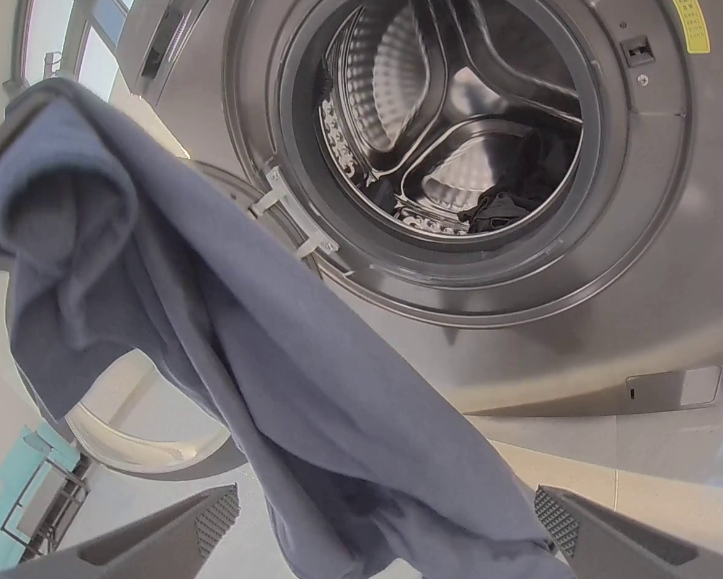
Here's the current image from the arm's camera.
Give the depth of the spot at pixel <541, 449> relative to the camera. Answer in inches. 17 inches.
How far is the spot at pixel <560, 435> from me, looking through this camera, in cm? 42 centimetres.
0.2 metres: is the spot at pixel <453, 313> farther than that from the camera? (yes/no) Yes.
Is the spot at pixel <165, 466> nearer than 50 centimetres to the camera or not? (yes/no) Yes.
